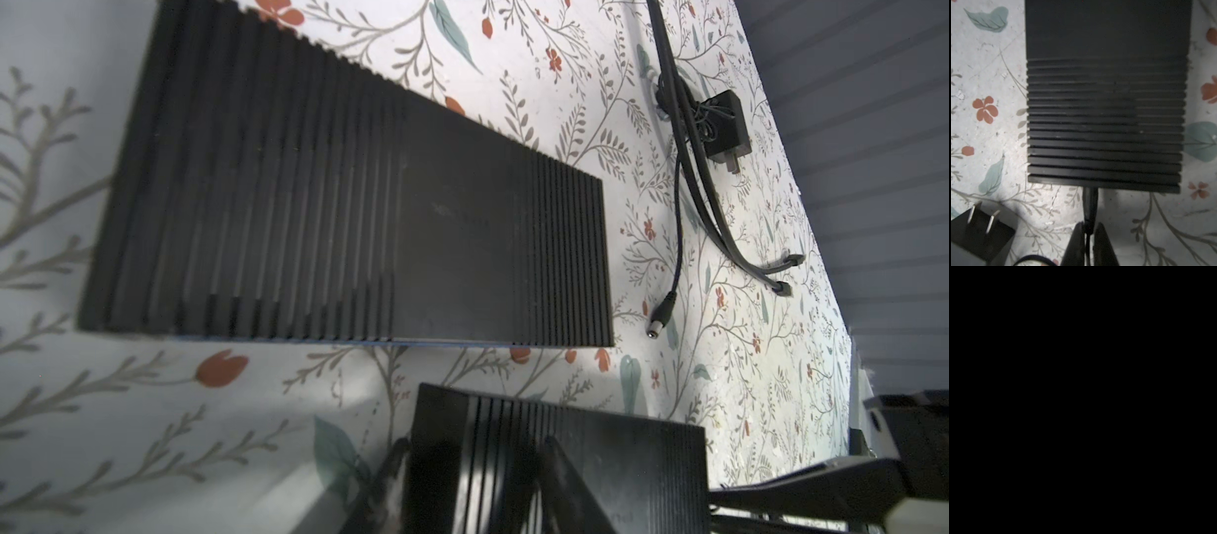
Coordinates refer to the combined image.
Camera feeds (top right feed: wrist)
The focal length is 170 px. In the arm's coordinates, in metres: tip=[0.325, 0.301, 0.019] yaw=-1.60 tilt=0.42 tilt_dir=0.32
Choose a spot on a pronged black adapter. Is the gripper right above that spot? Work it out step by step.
Pronged black adapter: pixel (967, 249)
Spot straight below the gripper: (1088, 230)
Gap right in the image ≈ -0.062 m
Gap up in the image ≈ -0.005 m
Image right, in the arm's axes = (cos(yaw), sin(yaw)) = (cos(-1.60), sin(-1.60)) = (-0.029, -1.000)
Image up, in the arm's axes = (-sin(yaw), cos(yaw)) = (1.000, -0.029)
Move = gap right × image right + gap up × image up = -0.062 × (-0.029, -1.000) + (-0.005) × (1.000, -0.029) = (-0.003, 0.062) m
Goal = tip + move = (0.325, 0.301) + (-0.003, 0.062) = (0.322, 0.363) m
Distance to move = √((-0.003)² + 0.062²) = 0.062 m
Lined up (within 0.02 m)? 0.062 ≥ 0.02, so no
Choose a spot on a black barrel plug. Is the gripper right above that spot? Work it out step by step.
Black barrel plug: pixel (1090, 200)
Spot straight below the gripper: (1088, 230)
Gap right in the image ≈ 0.001 m
Gap up in the image ≈ 0.018 m
Image right, in the arm's axes = (cos(yaw), sin(yaw)) = (cos(-1.60), sin(-1.60)) = (-0.029, -1.000)
Image up, in the arm's axes = (-sin(yaw), cos(yaw)) = (1.000, -0.029)
Move = gap right × image right + gap up × image up = 0.001 × (-0.029, -1.000) + 0.018 × (1.000, -0.029) = (0.018, -0.002) m
Goal = tip + move = (0.325, 0.301) + (0.018, -0.002) = (0.343, 0.299) m
Distance to move = √(0.018² + (-0.002)²) = 0.018 m
Lined up (within 0.02 m)? 0.018 < 0.02, so yes
